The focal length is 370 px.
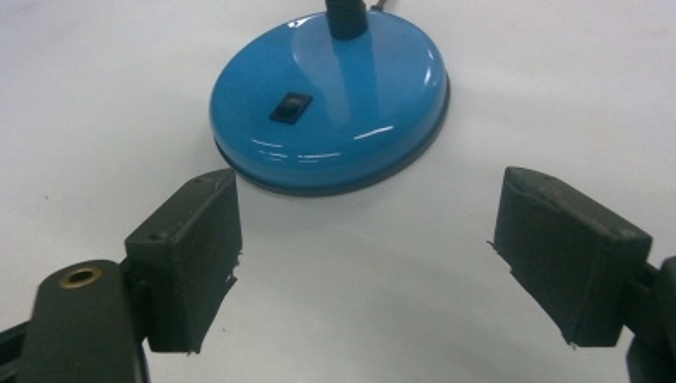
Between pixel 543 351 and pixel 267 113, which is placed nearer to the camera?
pixel 543 351

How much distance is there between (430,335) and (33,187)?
0.252 m

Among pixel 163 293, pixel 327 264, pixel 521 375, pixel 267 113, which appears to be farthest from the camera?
pixel 267 113

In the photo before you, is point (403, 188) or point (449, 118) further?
point (449, 118)

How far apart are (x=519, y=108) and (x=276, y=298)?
16.3 centimetres

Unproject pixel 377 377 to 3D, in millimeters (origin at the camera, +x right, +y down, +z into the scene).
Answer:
(15, 69, 138)

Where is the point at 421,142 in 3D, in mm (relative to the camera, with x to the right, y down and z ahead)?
(44, -25, 193)

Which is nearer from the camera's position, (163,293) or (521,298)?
(163,293)

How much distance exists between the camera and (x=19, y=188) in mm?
236

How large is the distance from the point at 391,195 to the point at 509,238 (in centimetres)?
9.3

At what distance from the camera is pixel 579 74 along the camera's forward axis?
0.213 metres

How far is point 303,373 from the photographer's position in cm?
14.2

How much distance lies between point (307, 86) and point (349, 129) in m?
0.042

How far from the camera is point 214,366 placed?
15.0cm

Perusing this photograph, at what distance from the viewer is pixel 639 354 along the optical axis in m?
0.066

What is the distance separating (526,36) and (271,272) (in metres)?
0.218

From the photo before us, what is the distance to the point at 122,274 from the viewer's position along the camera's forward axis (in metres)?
0.068

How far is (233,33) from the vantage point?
0.307 metres

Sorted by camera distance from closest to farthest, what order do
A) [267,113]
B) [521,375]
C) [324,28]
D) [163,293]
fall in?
[163,293], [521,375], [267,113], [324,28]

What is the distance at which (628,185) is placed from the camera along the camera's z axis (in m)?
0.166

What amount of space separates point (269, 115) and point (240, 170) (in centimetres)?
3.4

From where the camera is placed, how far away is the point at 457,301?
0.149 meters

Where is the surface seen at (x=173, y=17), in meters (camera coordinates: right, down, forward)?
(-0.151, -0.160, 0.343)
